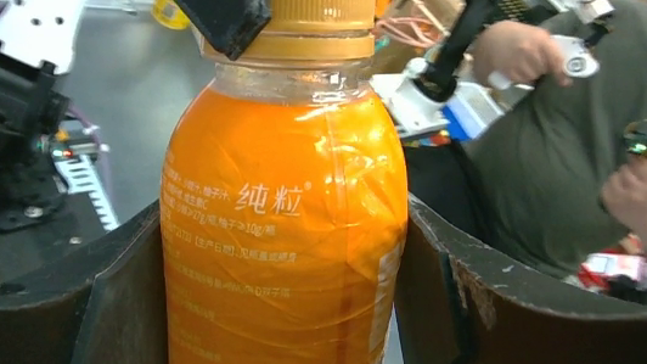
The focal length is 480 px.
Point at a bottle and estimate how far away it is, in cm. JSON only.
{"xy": [283, 178], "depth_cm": 9.3}
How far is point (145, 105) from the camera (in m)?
0.69
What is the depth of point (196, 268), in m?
0.10
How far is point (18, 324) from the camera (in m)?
0.06
